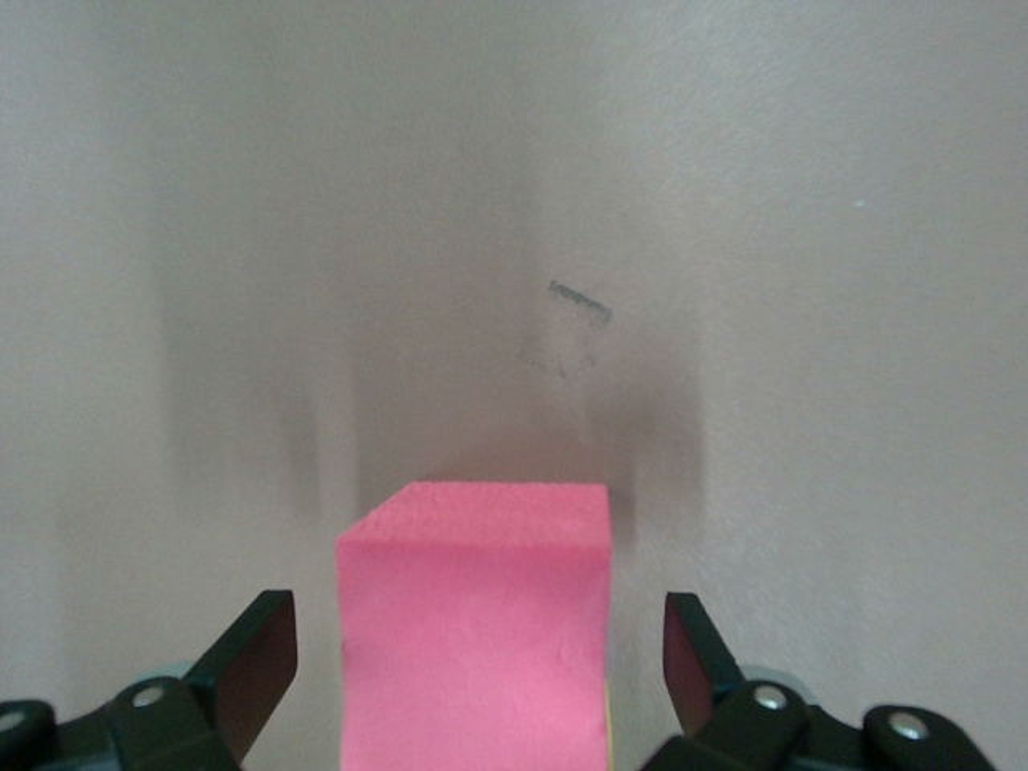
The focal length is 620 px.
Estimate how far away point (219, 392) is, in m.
0.20
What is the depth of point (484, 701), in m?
0.13
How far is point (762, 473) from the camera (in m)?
0.18
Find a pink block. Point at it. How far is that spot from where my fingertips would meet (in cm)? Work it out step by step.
Where the fingertips would meet: at (480, 627), depth ~ 16.4 cm
Pink block: at (476, 585), depth ~ 12.8 cm
Ahead = object depth - fingertip depth = 12.8 - 16.4 = -3.6 cm
Right of the fingertips ~ 0.1 cm
Down from the fingertips ~ -2.2 cm
Straight-line distance = sqrt(ahead**2 + right**2 + down**2) = sqrt((-3.6)**2 + 0.1**2 + (-2.2)**2) = 4.2 cm
